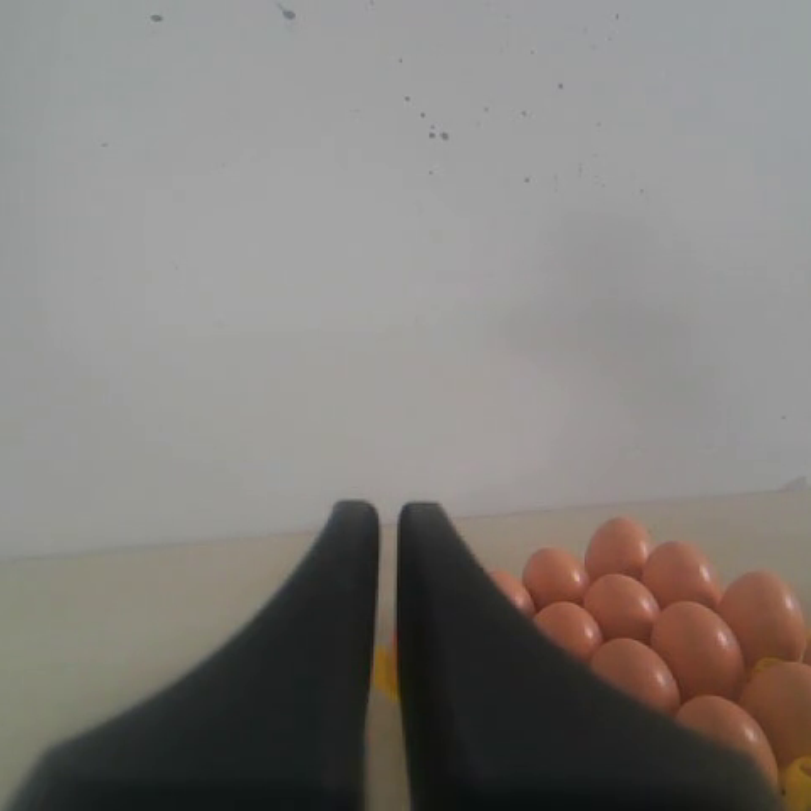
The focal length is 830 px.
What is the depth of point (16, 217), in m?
0.62
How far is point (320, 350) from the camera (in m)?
0.67
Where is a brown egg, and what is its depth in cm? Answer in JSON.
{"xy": [625, 609], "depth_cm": 44.5}
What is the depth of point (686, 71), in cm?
61.9
